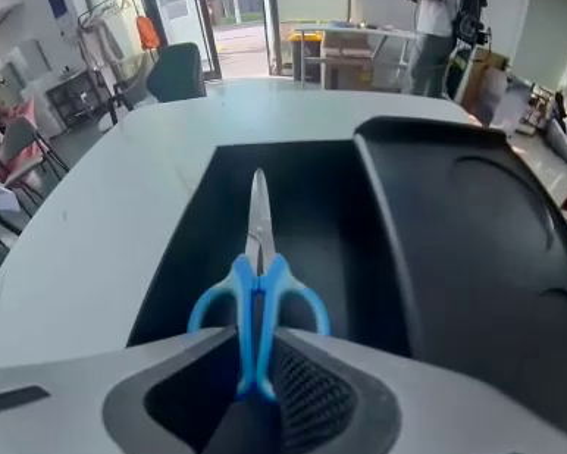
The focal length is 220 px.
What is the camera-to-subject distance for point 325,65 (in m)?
1.87

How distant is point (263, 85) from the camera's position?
8.425 ft

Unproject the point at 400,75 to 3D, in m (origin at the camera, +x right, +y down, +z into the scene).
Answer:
(1.378, -1.707, 2.090)

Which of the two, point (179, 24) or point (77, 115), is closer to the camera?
point (179, 24)

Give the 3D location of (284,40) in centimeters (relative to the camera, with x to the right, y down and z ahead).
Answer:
(6.4, -250.4, 241.6)

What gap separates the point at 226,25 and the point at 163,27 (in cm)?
90.1

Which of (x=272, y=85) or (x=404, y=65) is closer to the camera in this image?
(x=404, y=65)

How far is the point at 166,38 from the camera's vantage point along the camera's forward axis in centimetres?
223.6

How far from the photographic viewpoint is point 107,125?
3.795ft

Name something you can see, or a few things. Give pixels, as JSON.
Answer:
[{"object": "black container", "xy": [478, 238]}]

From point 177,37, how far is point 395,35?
2795 millimetres

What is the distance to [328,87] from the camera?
6.693ft

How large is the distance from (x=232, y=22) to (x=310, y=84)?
1403 millimetres

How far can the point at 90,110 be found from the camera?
8.237 ft

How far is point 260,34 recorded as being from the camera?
2.40m

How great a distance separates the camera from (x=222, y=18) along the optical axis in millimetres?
2184

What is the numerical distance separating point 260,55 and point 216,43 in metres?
0.66
